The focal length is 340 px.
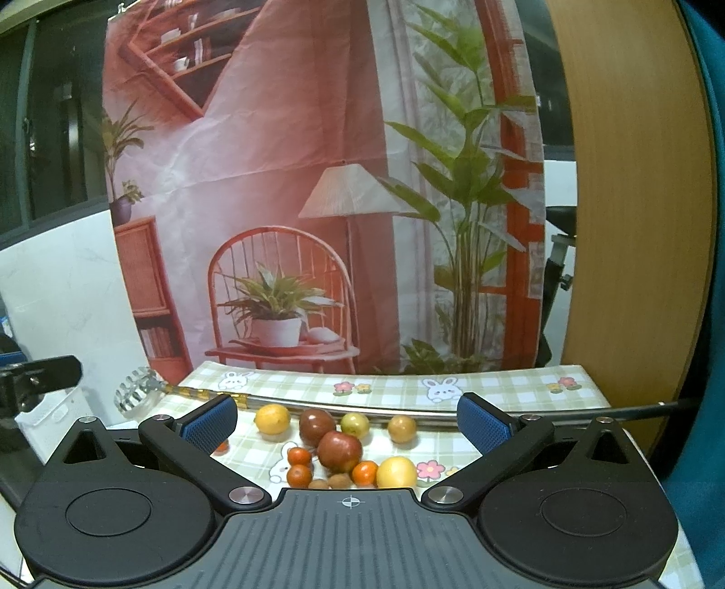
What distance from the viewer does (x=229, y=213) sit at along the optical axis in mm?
815

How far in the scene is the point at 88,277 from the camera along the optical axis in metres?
1.17

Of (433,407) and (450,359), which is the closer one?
(433,407)

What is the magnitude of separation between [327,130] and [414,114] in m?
0.20

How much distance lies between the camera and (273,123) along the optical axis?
0.72 metres

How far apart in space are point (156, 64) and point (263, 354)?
0.95m

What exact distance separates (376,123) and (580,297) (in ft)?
1.95

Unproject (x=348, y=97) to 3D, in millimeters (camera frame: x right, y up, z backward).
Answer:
(1, 513, -673)

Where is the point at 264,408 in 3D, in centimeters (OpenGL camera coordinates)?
(-14.3, -15.6, -55.7)

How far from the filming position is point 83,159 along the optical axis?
5.112 ft

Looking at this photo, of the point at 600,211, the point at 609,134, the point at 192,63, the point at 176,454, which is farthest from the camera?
the point at 192,63

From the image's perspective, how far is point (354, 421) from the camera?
0.53 metres

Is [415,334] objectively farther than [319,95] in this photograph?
Yes

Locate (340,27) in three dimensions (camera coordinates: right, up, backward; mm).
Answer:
(-18, 703, -599)

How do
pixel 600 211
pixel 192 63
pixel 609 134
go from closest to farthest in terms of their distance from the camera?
1. pixel 609 134
2. pixel 600 211
3. pixel 192 63

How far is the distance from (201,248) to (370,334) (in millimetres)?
518

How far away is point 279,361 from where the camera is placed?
96.1 cm

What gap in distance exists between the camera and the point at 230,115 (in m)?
0.72

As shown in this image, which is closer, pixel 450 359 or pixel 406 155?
pixel 406 155

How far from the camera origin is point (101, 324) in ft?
4.08

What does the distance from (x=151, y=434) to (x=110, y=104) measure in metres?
1.19

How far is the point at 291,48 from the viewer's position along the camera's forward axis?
63.2 cm

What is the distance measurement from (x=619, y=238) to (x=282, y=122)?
2.553 feet
